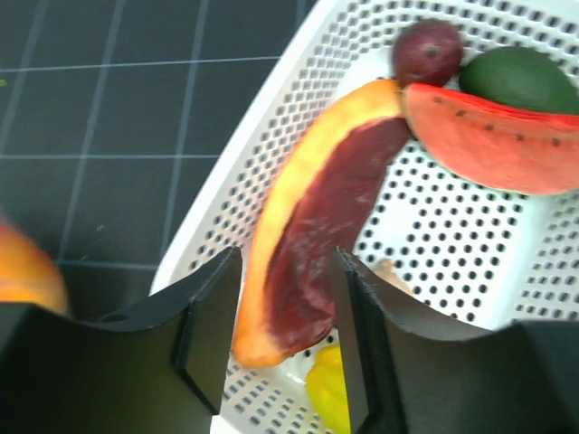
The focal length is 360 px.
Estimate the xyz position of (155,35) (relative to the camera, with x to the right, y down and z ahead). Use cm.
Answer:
(-14.9, -19.8, 38.5)

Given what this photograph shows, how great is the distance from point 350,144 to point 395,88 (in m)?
0.063

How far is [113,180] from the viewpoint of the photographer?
0.345m

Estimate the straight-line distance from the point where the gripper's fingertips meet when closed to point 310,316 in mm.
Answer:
122

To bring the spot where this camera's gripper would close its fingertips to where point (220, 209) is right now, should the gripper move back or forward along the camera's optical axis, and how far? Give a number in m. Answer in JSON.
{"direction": "forward", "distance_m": 0.093}

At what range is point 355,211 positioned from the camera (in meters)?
0.275

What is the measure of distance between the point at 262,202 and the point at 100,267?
0.547 feet

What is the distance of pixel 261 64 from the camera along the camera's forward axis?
0.355 meters

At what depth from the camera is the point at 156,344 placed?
57 mm

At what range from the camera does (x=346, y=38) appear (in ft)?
0.959

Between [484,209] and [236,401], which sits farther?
[484,209]

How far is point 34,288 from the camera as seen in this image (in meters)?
0.244

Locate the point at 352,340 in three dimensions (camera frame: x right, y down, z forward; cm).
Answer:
(1.8, 3.7, 10.6)

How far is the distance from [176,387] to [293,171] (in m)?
0.225

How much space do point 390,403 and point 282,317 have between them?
0.193 meters

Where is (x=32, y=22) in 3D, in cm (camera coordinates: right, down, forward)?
(-30.8, -23.1, 41.8)

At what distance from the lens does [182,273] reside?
231mm

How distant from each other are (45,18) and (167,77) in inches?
7.53

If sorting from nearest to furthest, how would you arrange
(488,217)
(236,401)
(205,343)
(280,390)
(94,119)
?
(205,343) → (236,401) → (280,390) → (488,217) → (94,119)

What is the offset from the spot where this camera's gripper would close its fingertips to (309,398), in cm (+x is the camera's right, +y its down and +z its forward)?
(1.5, 10.2, 8.3)

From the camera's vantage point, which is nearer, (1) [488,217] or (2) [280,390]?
(2) [280,390]

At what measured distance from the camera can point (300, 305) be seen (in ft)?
0.850

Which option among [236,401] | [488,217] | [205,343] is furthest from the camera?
[488,217]

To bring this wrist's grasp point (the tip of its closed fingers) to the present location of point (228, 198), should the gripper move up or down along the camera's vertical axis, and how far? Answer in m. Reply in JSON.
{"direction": "up", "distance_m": 0.030}

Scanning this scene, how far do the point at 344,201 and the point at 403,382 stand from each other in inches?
8.71

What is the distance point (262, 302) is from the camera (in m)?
0.261

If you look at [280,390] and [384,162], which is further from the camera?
[384,162]
